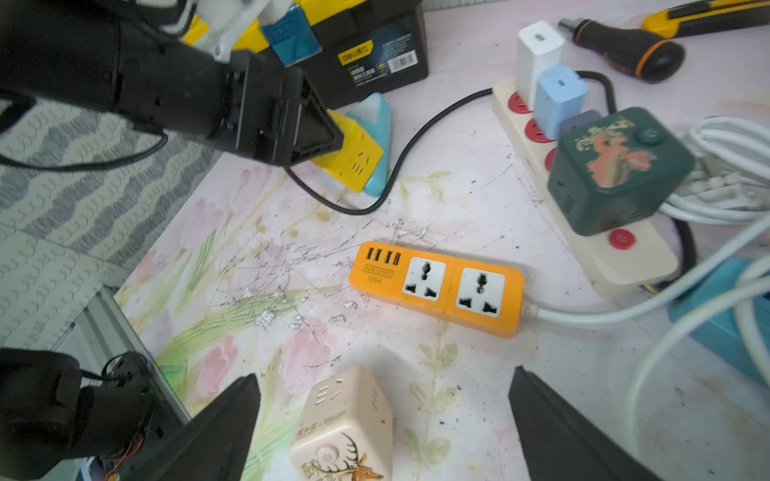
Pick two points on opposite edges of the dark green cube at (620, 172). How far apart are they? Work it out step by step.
Physical size ≈ 7.5 cm
Endpoints: (600, 117), (638, 221)
Apparent size = √((638 - 600)² + (221 - 117)²) = 111 px
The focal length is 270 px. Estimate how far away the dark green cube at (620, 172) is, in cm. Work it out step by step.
Depth = focal length · physical size / apparent size = 270 · 7.5 / 111 = 18.2 cm
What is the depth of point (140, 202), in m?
0.524
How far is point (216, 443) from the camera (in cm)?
7.4
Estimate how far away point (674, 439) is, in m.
0.172
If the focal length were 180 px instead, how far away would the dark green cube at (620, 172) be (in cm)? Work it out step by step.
Depth = focal length · physical size / apparent size = 180 · 7.5 / 111 = 12.2 cm
